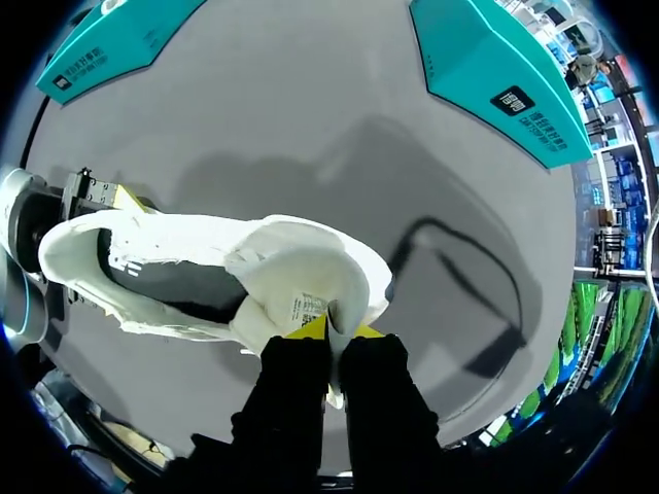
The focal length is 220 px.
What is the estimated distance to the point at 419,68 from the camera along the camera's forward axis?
0.746 feet

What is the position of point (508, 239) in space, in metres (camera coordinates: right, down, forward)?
(0.260, 0.004, 0.250)

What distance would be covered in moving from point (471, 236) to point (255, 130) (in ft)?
0.899

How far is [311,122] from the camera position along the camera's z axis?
20.0cm

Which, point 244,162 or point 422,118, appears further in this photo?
point 422,118

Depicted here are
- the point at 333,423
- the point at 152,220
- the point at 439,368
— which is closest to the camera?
the point at 152,220

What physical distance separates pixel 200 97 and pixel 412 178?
0.853 ft

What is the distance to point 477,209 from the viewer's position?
237 millimetres

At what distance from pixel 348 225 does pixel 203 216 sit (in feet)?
0.452

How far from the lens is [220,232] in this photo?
0.169 m

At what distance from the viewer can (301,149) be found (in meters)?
0.198

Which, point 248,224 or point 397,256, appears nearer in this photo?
point 248,224

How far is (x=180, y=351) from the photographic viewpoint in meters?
0.170

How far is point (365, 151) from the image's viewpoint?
0.210 metres

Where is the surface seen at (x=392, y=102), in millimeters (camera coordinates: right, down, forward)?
(69, -160, 217)

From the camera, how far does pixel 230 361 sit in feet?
0.594

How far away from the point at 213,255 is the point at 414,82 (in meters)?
0.313
